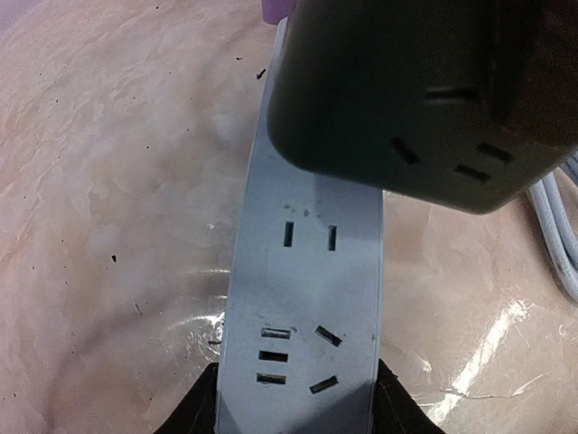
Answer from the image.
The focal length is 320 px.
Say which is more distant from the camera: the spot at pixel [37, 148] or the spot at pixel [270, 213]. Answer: The spot at pixel [37, 148]
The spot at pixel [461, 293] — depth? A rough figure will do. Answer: About 4 inches
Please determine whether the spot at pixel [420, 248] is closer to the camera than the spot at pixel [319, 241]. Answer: No
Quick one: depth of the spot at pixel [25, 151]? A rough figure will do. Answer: About 6 inches
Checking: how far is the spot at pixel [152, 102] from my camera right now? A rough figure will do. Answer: About 6 inches
